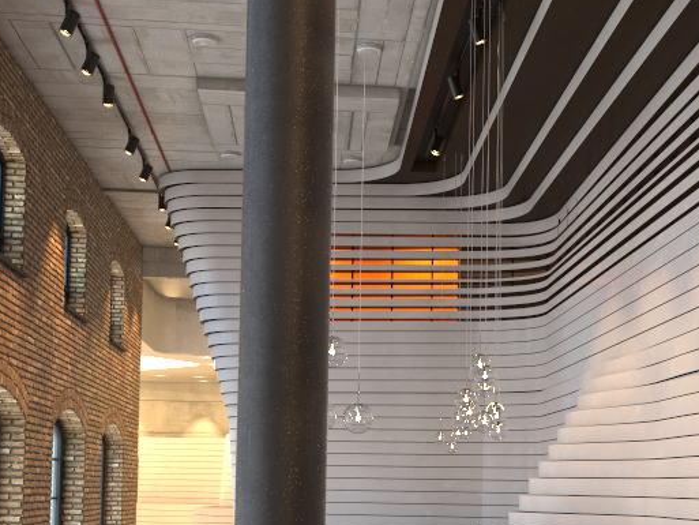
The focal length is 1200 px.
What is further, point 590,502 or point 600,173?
point 600,173

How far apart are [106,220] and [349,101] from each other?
6.88m

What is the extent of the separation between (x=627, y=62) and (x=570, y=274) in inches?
159

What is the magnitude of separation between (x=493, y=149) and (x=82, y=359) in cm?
691

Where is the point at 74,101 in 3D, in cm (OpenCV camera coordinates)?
(-335, -192, 1536)

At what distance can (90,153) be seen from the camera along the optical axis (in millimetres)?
17660

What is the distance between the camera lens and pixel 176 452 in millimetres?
35971

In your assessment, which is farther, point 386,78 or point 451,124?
point 451,124

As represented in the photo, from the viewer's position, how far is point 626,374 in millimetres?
11872

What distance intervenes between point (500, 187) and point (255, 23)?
485 inches

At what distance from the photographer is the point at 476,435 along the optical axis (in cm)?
1715

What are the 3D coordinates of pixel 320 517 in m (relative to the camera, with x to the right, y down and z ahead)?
(-0.12, 1.04, 4.87)

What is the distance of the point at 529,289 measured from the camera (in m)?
17.1

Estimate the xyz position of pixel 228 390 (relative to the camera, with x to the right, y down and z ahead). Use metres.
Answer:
(-1.82, 1.93, 18.15)

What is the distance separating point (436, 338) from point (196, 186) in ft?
13.9

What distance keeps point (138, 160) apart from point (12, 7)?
5526 millimetres

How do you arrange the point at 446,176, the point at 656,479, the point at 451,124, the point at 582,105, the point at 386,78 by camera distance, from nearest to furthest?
1. the point at 656,479
2. the point at 582,105
3. the point at 386,78
4. the point at 451,124
5. the point at 446,176

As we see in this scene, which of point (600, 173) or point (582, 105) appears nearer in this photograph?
point (582, 105)

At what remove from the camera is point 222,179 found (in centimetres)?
1823

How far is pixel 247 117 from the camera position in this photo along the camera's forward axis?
5.18 meters

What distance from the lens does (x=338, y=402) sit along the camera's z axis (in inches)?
696

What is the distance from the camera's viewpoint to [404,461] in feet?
56.9

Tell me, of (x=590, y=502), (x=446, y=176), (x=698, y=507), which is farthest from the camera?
(x=446, y=176)
